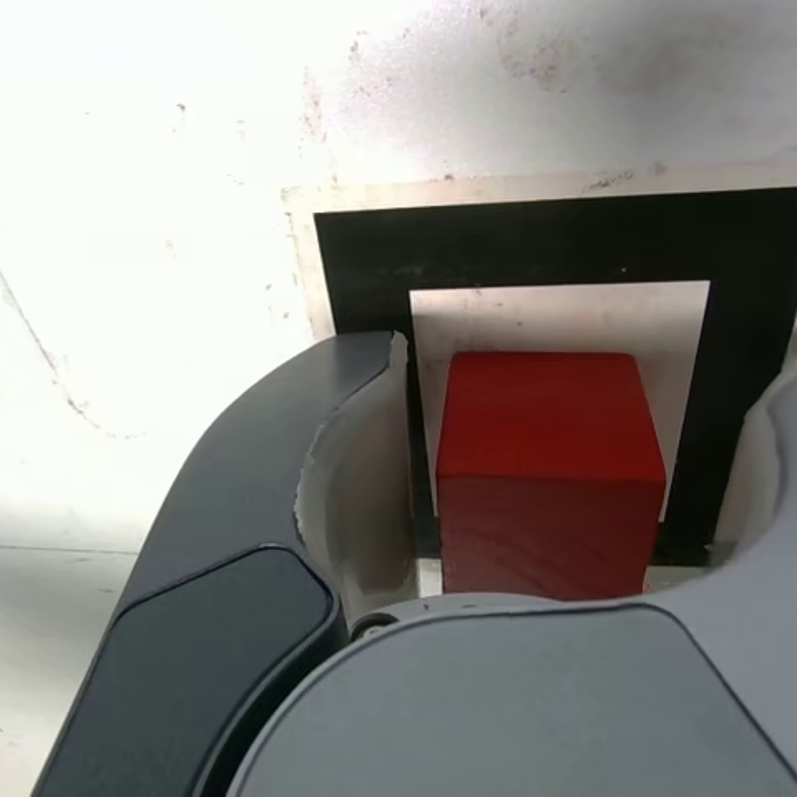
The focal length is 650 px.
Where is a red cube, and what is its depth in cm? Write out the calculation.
Location: (548, 460)
Opposite edges: (437, 473), (664, 477)
Size in pixels = √((664 - 437)² + (477 - 473)²) = 227 px
Physical size ≈ 3.9 cm
Distance from the camera = focal length × physical size / size in pixels = 650 × 3.9 / 227 = 11.2 cm
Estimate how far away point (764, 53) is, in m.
0.106
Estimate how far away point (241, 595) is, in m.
0.071
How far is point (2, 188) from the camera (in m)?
0.139
